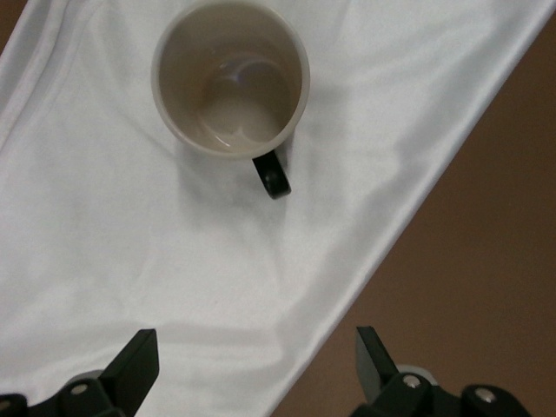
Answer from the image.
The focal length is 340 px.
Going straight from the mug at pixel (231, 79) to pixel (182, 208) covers 11.7 cm.
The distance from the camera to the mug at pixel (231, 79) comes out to 28.0 cm.
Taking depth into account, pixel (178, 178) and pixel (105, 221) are 7.6 cm apart.
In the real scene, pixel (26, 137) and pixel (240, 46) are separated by 20.0 cm, point to point.
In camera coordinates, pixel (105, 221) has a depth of 29.6 cm.
